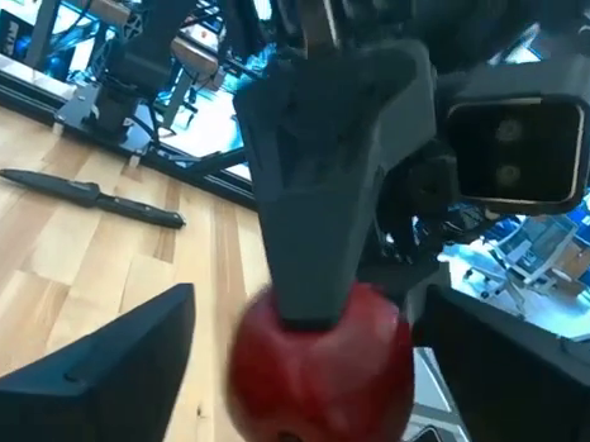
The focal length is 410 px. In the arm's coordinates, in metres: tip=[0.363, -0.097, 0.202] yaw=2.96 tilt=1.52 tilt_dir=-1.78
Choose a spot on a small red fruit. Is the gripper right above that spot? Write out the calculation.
Small red fruit: pixel (320, 385)
Spot straight below the gripper: (317, 302)
Offset right in the image ≈ -0.001 m
Offset up in the image ≈ -0.030 m
Image right, in the arm's axes = (cos(yaw), sin(yaw)) = (cos(2.96), sin(2.96)) = (-0.984, 0.181)
Image up, in the arm's axes = (-sin(yaw), cos(yaw)) = (-0.181, -0.984)
Move = offset right × image right + offset up × image up = -0.001 × (-0.984, 0.181) + (-0.030) × (-0.181, -0.984) = (0.006, 0.029) m
Goal = tip + move = (0.363, -0.097) + (0.006, 0.029) = (0.369, -0.068) m
Length of the move = √(0.006² + 0.029²) = 0.030 m
Lined up (within 0.02 m)? 0.030 ≥ 0.02, so no
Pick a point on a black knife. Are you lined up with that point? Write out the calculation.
Black knife: pixel (79, 193)
Spot straight below the gripper: (317, 302)
Offset right in the image ≈ -0.168 m
Offset up in the image ≈ 0.337 m
Image right, in the arm's axes = (cos(yaw), sin(yaw)) = (cos(2.96), sin(2.96)) = (-0.984, 0.181)
Image up, in the arm's axes = (-sin(yaw), cos(yaw)) = (-0.181, -0.984)
Move = offset right × image right + offset up × image up = -0.168 × (-0.984, 0.181) + 0.337 × (-0.181, -0.984) = (0.104, -0.362) m
Goal = tip + move = (0.363, -0.097) + (0.104, -0.362) = (0.467, -0.459) m
Length of the move = √(0.104² + (-0.362)²) = 0.377 m
Lined up (within 0.02 m)? 0.377 ≥ 0.02, so no
